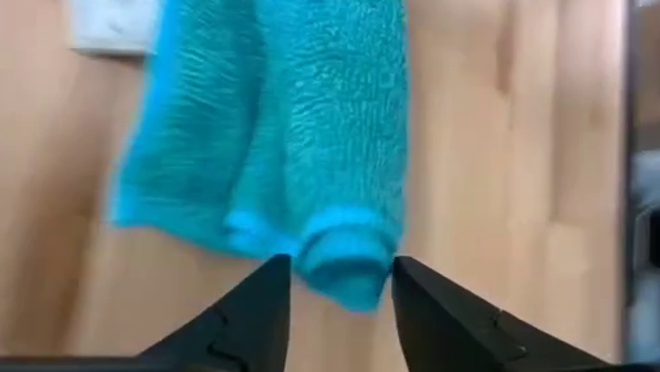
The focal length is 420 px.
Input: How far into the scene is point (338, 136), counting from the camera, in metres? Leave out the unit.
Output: 0.117
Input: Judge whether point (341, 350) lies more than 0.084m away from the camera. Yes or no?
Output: yes
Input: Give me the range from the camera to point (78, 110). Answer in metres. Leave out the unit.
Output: 0.097
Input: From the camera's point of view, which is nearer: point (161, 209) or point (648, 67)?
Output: point (161, 209)
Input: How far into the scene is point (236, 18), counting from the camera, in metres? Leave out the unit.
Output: 0.123
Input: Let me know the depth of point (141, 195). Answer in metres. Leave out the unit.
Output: 0.104
